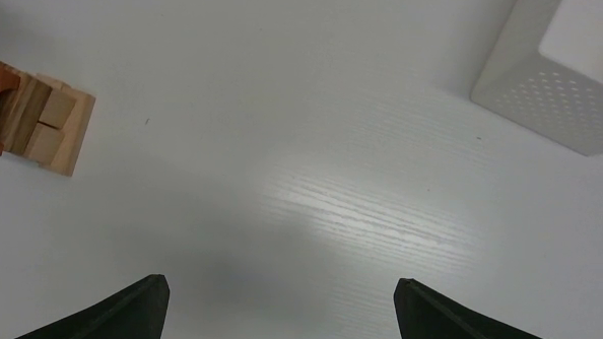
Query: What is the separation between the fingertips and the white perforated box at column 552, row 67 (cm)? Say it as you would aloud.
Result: Twenty-four centimetres
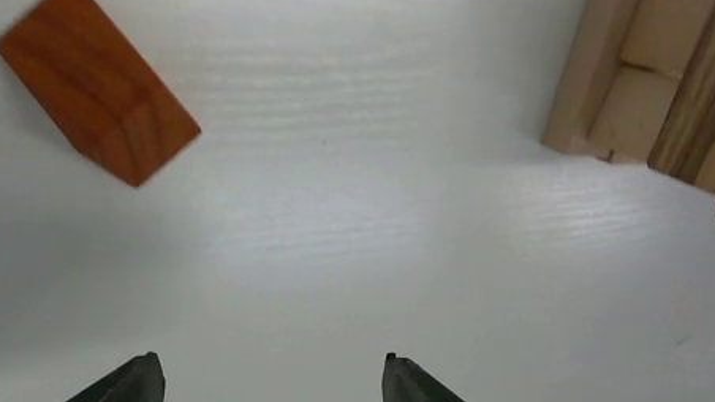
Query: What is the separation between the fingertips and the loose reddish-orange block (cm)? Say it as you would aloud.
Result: Nine centimetres
